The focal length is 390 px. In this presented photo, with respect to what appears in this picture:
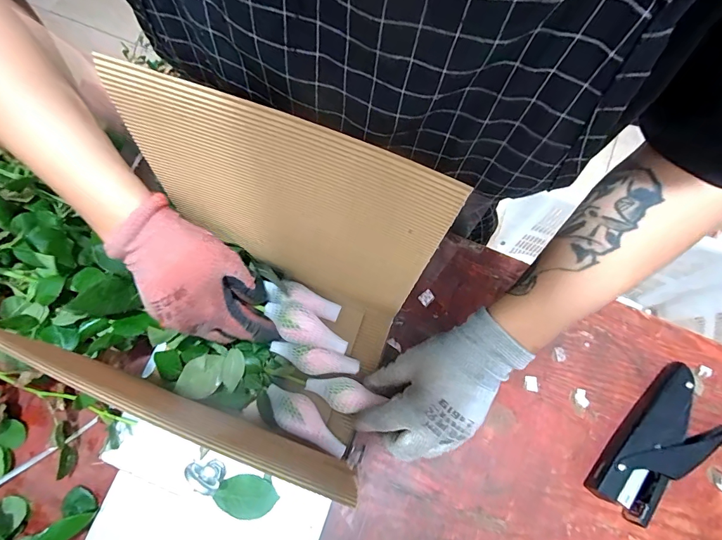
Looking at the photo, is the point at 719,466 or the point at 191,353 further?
the point at 719,466

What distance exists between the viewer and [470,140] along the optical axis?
20.9 cm

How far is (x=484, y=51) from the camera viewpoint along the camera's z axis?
156 mm

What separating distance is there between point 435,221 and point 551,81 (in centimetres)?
8.0

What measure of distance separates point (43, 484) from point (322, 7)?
18.92 inches

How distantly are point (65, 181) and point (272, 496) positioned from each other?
1.007ft

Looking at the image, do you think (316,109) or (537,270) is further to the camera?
(537,270)

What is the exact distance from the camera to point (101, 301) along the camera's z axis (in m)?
0.320

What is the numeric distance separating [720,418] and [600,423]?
0.387 ft

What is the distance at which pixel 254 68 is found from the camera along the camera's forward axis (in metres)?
0.201

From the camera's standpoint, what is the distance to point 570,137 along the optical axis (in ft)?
0.620

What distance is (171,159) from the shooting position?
25.4cm

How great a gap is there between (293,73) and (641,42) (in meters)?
0.144

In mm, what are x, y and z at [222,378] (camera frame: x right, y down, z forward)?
(-123, 96, 335)

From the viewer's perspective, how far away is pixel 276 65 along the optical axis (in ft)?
0.629

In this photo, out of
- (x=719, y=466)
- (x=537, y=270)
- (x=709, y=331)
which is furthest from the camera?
(x=709, y=331)

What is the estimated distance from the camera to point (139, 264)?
28.9cm

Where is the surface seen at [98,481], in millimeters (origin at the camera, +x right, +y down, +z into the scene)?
(-256, 206, 362)

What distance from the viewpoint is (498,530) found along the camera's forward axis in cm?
36.7

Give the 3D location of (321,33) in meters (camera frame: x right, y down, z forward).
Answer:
(-0.018, -0.107, 0.174)

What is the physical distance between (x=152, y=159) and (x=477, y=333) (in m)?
0.272

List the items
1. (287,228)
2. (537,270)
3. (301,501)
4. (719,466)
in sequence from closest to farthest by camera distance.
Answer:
(287,228), (537,270), (301,501), (719,466)

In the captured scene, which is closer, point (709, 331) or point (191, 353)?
point (191, 353)
